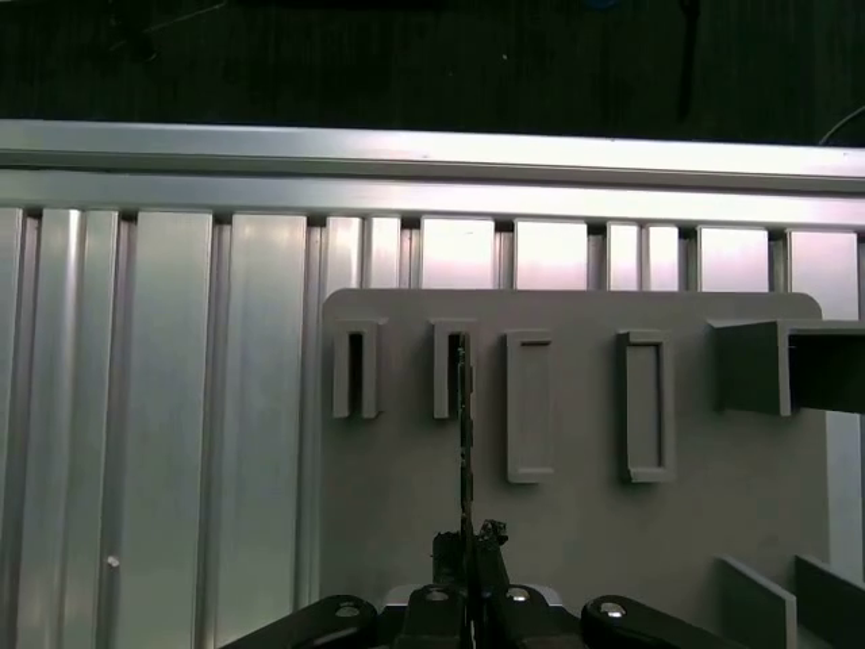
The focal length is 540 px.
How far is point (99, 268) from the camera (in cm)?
22.1
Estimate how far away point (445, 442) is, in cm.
21.4
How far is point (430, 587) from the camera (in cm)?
11.6
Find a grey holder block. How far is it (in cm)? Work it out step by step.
Pixel: (779, 365)
Opposite edges: (789, 321), (789, 414)
Apparent span = 414 − 321 = 93 px
Real span ≈ 3.2 cm
Depth = focal length × real span / apparent span = 540 × 3.2 / 93 = 18.6 cm
